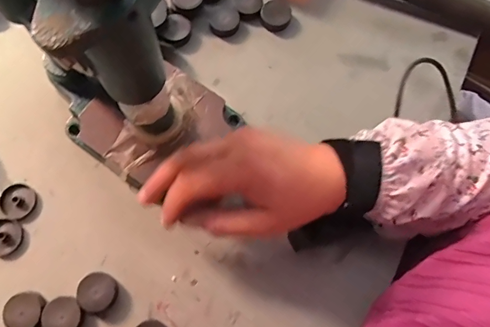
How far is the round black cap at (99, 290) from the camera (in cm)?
34.7
